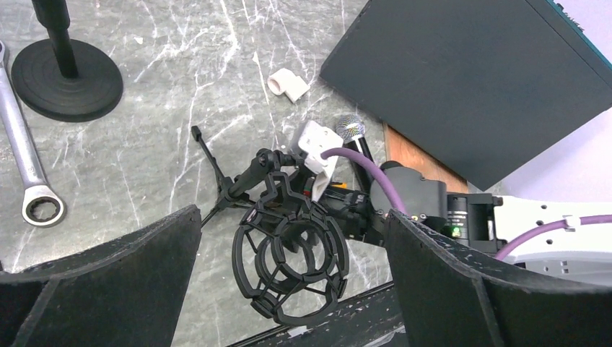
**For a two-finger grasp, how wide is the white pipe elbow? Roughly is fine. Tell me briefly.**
For the white pipe elbow, the width is 2 inches.

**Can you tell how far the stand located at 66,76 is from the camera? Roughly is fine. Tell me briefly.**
The estimated depth of the stand located at 66,76 from the camera is 14 inches.

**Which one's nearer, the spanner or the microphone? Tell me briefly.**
Comparing the spanner with the microphone, the nearer to the camera is the spanner.

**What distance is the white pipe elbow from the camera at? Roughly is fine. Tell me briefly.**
Along the camera's viewing axis, the white pipe elbow is 20 inches out.

